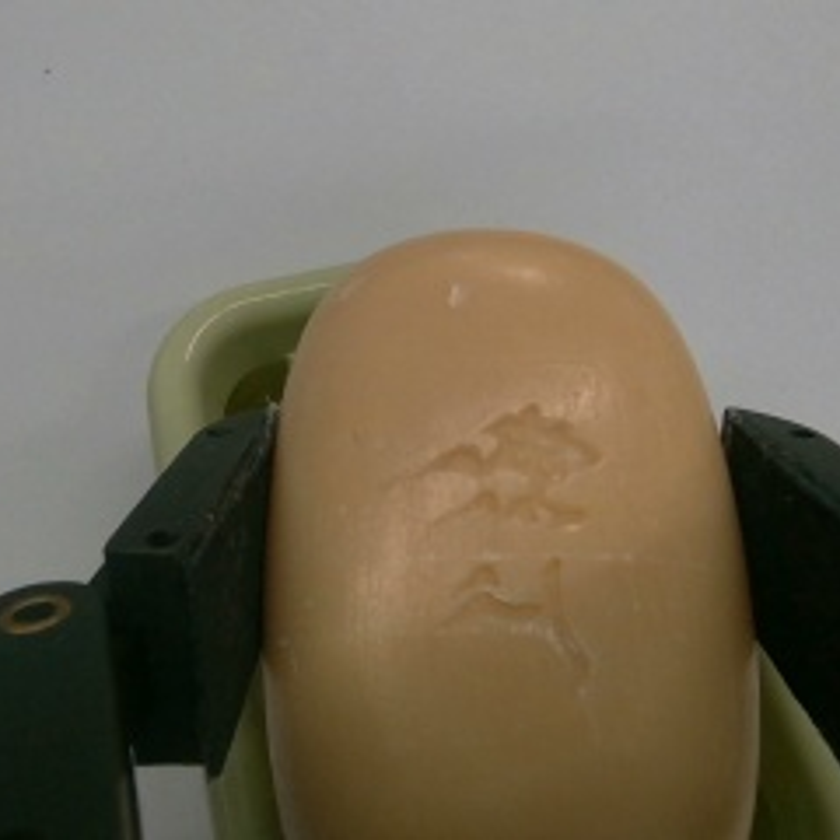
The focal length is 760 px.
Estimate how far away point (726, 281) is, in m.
0.18
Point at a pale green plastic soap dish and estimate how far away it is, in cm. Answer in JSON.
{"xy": [232, 341], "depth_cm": 12.9}
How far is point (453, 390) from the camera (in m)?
0.08
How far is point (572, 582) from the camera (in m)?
0.08
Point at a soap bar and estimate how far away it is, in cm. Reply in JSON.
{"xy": [509, 638], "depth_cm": 7.4}
